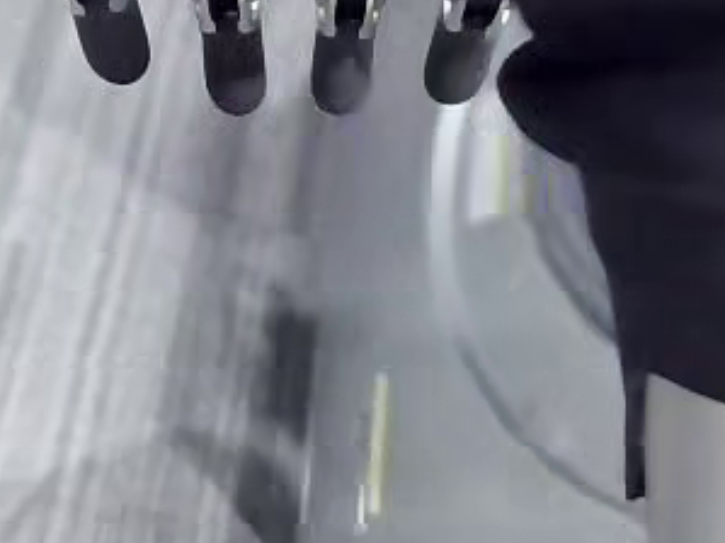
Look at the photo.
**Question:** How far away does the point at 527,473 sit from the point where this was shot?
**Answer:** 38 centimetres or so.

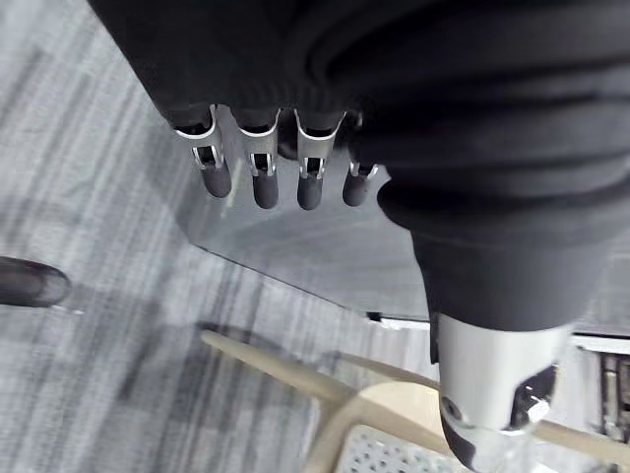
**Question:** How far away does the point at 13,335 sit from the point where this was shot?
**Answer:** 43 centimetres or so.

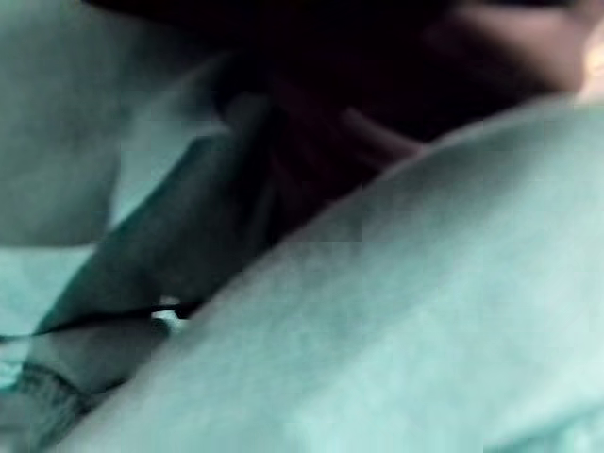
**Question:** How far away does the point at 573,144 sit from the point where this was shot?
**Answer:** 6 centimetres or so.

